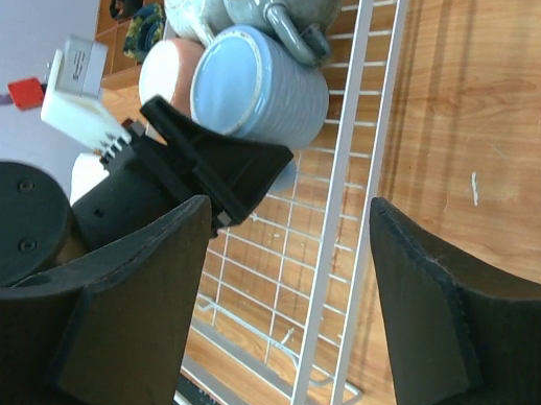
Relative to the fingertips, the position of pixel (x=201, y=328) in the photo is lower.
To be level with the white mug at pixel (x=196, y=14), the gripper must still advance 27 centimeters.
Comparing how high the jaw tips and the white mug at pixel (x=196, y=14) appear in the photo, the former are lower.
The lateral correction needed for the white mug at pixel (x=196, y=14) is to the left.
